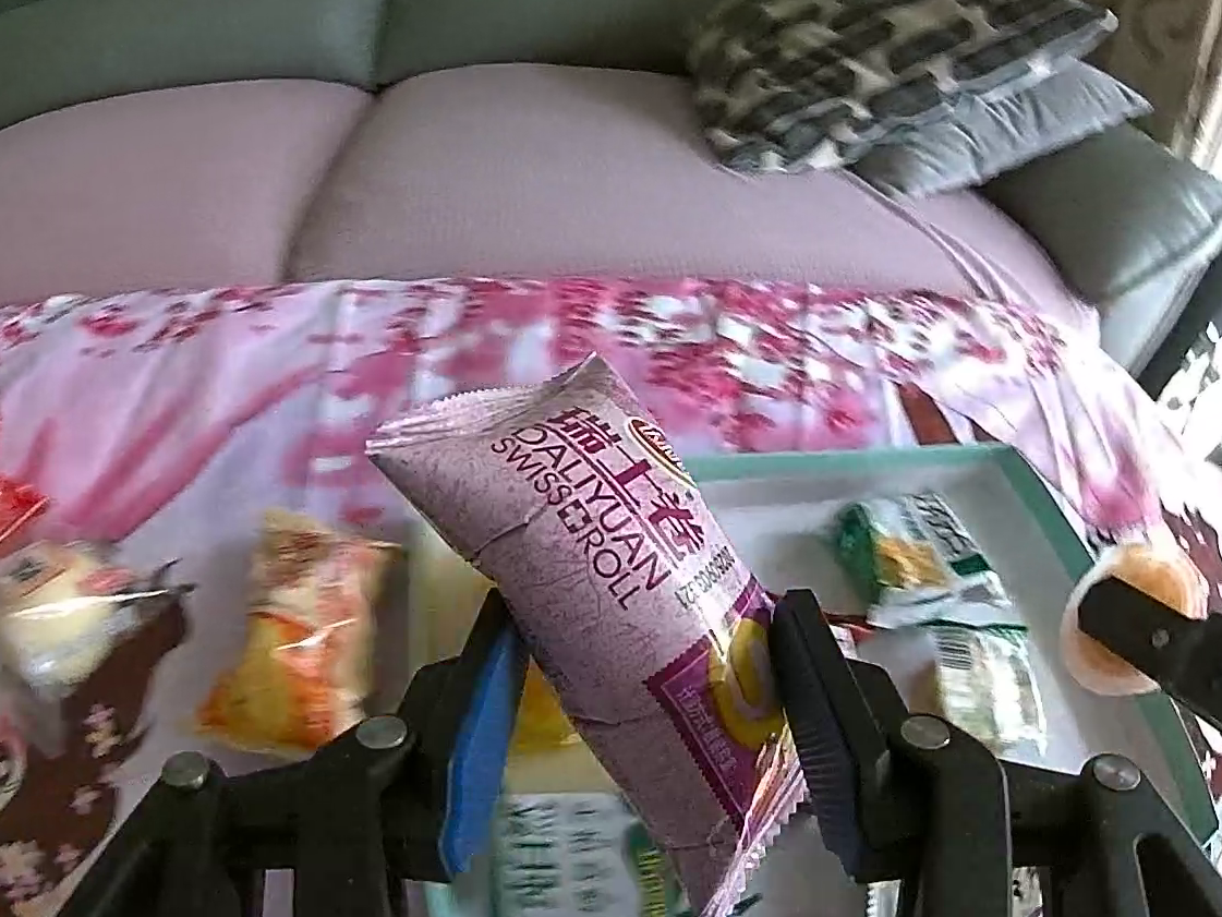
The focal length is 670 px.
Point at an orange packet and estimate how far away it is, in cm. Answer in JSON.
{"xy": [299, 646], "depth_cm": 17.8}
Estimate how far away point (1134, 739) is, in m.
0.220
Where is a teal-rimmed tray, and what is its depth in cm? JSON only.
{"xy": [1045, 498], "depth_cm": 29.6}
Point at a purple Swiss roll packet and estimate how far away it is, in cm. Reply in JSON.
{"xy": [614, 601], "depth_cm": 9.8}
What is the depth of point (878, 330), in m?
0.430
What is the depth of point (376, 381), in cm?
31.4
